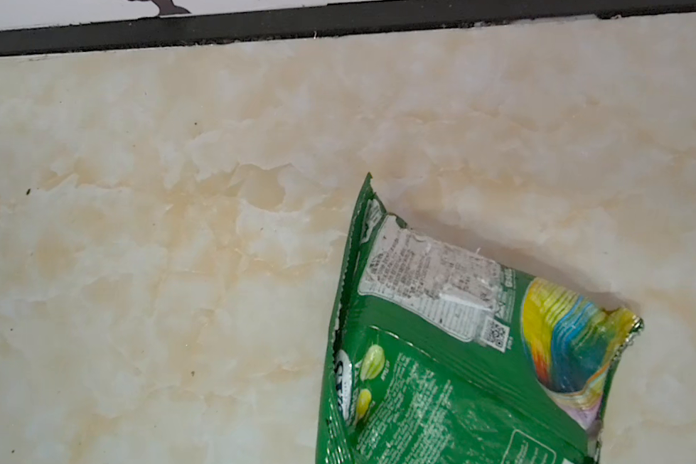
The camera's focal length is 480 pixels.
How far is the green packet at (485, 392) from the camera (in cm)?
21.5
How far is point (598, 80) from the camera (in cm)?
28.8
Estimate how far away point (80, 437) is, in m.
0.267
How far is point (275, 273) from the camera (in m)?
0.280
